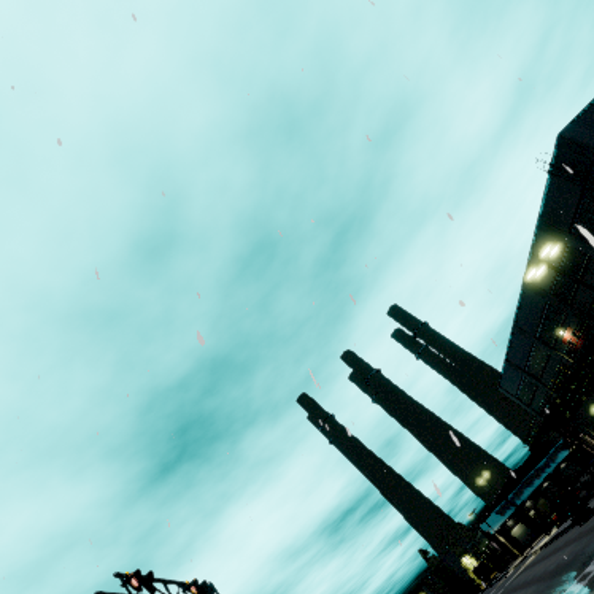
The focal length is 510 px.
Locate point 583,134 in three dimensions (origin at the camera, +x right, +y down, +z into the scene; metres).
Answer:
(16.81, -9.32, 33.30)

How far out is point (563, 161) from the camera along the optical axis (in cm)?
3522

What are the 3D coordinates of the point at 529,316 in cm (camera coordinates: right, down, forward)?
(2162, 238, 5034)

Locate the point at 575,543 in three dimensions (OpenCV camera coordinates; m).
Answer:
(17.47, 15.93, 32.36)

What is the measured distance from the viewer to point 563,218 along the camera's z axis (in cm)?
3859

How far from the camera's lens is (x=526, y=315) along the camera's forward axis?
50.6 m

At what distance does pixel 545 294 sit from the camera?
150 feet

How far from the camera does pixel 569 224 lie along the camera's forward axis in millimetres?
38551

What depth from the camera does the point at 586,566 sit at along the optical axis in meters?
21.4

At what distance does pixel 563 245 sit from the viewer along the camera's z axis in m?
40.4

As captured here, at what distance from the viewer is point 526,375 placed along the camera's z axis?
58488 mm

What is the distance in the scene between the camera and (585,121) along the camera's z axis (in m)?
34.1
